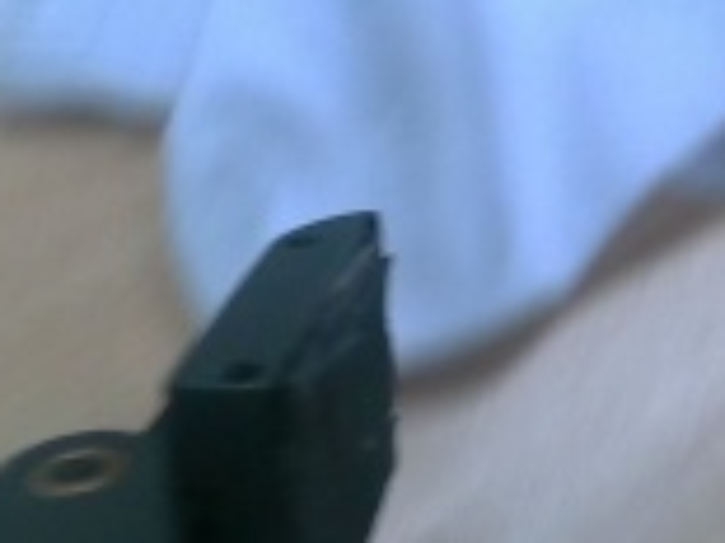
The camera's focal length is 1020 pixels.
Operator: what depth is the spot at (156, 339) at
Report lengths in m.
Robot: about 0.164 m
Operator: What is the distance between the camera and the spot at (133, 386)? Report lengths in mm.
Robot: about 161 mm
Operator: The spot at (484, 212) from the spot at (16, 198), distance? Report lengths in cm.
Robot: about 7.7 cm
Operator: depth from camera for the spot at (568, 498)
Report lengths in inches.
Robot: about 5.6 in
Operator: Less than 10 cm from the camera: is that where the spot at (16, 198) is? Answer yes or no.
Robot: no
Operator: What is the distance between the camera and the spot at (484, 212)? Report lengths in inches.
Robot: about 6.2 in
